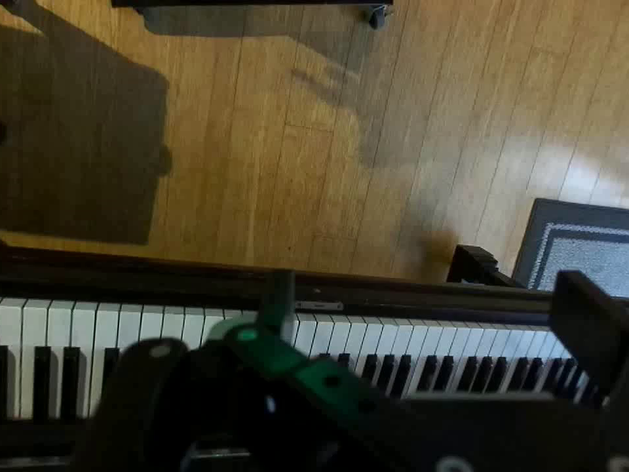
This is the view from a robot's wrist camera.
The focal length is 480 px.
Operator: How far away from the viewer does the point at (x=501, y=101) sit (centimeters)? Just the number.
Robot: 141
Operator: Does the point at (x=502, y=172) lie farther from the camera than the point at (x=519, y=300)? (yes/no)
Robot: yes
Operator: I want to know how far the point at (x=250, y=276) is from the camera. Use centimeters. Just the number.
Robot: 65
Operator: how far away is the point at (x=607, y=176) from the point at (x=519, y=300)
Use centimeters. Just the number.
Robot: 115
Operator: How big is the depth gap between the point at (x=607, y=176) and the point at (x=299, y=23) (centimeters)? Just the number.
Robot: 41
Operator: Is the point at (x=322, y=90) less than 70 centimeters from the camera? (yes/no)
Robot: no
